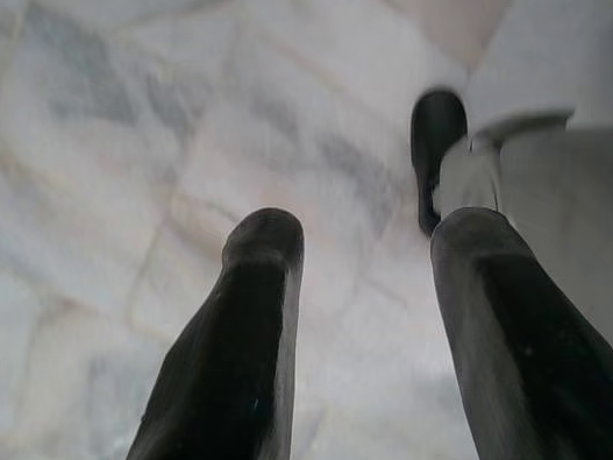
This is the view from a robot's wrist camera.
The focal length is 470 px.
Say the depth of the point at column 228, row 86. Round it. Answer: 57 cm
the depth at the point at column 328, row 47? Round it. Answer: 55 cm
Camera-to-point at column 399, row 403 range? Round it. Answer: 64 cm
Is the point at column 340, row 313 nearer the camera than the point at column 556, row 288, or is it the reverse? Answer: the point at column 556, row 288
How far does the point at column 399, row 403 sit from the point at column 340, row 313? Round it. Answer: 15 cm
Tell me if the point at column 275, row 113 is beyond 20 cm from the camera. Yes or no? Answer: yes
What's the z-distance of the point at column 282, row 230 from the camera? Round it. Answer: 9 cm
